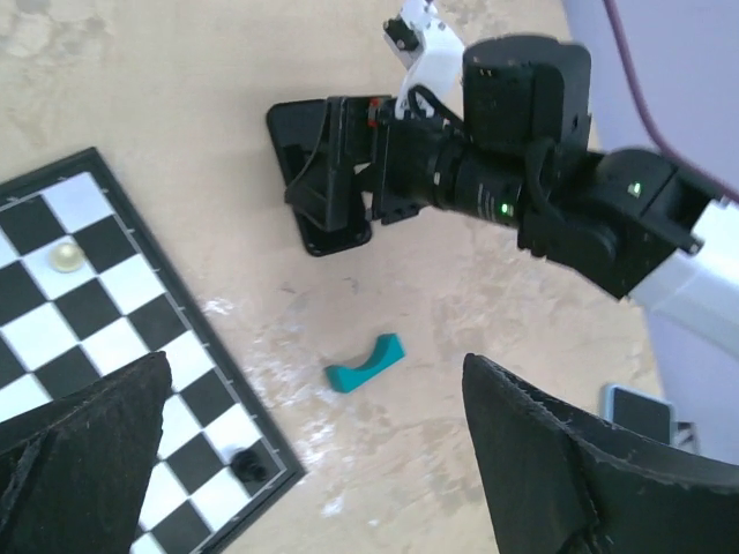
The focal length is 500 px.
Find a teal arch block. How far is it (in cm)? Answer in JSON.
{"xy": [346, 377], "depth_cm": 45.2}
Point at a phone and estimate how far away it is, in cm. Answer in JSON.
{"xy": [635, 410], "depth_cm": 67.3}
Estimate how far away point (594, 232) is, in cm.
27.4
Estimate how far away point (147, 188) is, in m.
0.411
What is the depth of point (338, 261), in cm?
49.1
